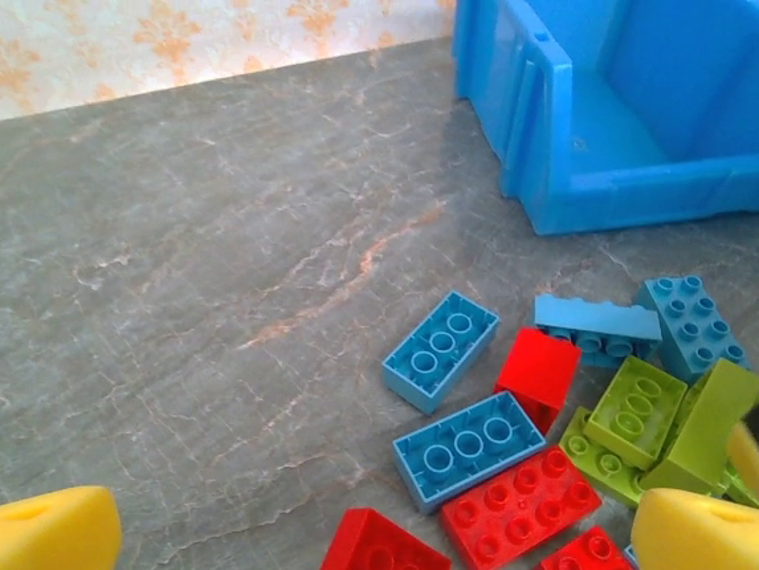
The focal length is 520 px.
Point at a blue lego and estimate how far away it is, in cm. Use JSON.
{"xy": [458, 451], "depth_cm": 23.6}
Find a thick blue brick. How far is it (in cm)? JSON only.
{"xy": [608, 332], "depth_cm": 26.4}
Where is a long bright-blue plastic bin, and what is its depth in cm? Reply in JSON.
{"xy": [629, 113], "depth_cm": 43.2}
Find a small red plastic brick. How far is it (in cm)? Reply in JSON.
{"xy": [376, 564], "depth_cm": 20.7}
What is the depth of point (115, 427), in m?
0.272
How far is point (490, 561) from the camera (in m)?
0.211
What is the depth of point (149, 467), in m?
0.259
